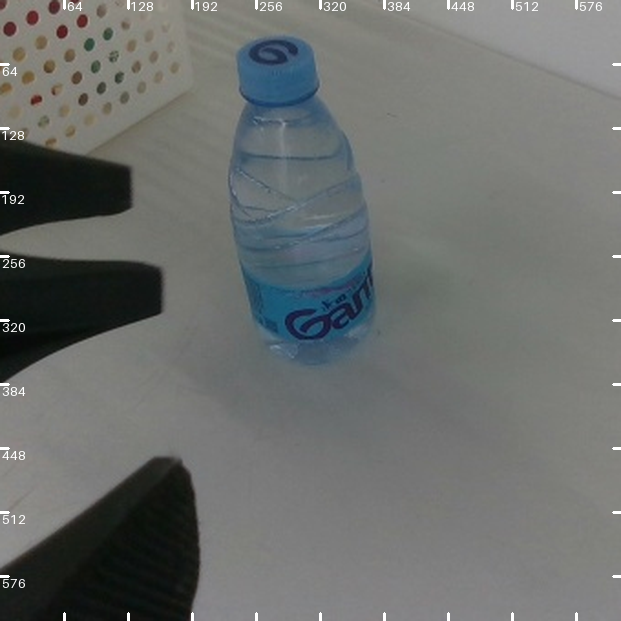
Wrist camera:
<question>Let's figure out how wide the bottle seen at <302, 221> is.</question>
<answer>5.9 centimeters.</answer>
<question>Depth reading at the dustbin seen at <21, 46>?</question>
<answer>47.6 centimeters.</answer>
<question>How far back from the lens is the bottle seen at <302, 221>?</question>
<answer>35.8 centimeters.</answer>
